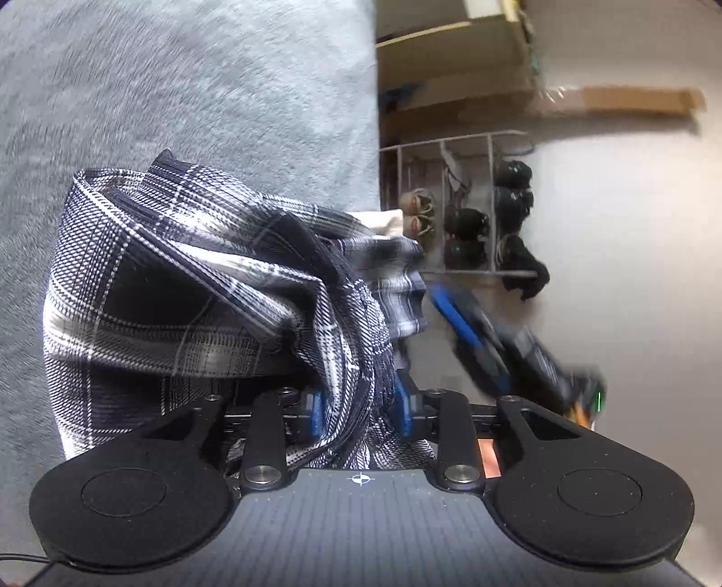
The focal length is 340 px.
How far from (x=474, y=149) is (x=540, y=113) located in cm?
29.1

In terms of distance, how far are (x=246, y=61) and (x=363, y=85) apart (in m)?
0.205

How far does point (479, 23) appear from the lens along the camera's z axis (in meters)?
0.646

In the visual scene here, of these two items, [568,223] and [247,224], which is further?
[568,223]

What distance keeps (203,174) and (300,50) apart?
253mm

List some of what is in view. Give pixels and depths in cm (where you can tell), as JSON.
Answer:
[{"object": "wire shoe rack", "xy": [474, 208]}, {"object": "grey fleece blanket", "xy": [179, 90], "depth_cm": 17.2}]

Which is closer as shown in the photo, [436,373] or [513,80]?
[513,80]

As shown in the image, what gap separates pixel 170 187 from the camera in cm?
10.6

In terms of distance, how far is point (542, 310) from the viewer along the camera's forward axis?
1103 millimetres

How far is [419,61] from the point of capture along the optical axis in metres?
0.914

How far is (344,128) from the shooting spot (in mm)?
343

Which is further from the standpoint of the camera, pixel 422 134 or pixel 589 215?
pixel 422 134

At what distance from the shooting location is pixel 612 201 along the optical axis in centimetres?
89.7

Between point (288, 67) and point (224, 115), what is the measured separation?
3.91 inches

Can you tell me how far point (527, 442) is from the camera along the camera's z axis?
70 millimetres

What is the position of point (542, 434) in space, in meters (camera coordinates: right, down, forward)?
(0.051, 0.039, 0.078)

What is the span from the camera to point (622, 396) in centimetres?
93.7

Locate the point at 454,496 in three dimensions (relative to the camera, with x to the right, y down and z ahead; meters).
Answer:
(0.019, 0.040, 0.056)
